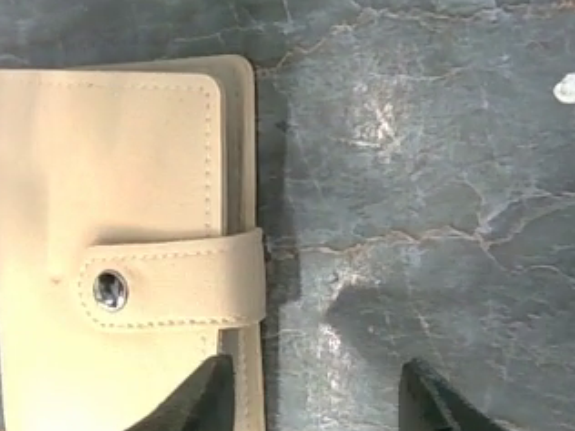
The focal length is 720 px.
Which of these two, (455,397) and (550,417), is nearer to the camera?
(455,397)

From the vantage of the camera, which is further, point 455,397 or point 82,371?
point 82,371

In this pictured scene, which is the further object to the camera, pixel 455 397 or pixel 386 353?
pixel 386 353

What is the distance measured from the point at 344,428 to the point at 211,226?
61 mm

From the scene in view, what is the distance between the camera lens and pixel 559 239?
151 millimetres

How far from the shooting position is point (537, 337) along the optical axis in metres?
0.154

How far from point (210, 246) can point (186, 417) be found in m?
0.061

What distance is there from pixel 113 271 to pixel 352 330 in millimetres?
59

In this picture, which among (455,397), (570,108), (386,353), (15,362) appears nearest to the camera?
(455,397)

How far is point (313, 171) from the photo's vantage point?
17.3 centimetres

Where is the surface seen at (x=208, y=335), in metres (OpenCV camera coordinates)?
(-0.019, 0.028, 0.167)

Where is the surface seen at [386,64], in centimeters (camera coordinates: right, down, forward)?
(2.2, -3.4, 16.4)

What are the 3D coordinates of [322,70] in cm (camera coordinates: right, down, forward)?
(0.8, -3.3, 17.0)

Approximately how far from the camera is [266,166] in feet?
0.586

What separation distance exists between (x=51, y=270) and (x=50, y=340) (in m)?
0.020

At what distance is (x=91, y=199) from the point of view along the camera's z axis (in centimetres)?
17.7

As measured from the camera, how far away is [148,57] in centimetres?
19.0

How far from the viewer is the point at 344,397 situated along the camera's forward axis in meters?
0.175

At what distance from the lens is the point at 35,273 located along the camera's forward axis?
0.189 metres

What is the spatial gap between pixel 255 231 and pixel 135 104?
0.040 metres

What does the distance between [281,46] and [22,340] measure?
0.344ft

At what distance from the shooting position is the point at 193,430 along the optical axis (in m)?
0.104

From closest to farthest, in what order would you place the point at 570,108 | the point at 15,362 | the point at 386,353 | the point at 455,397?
the point at 455,397 → the point at 570,108 → the point at 386,353 → the point at 15,362
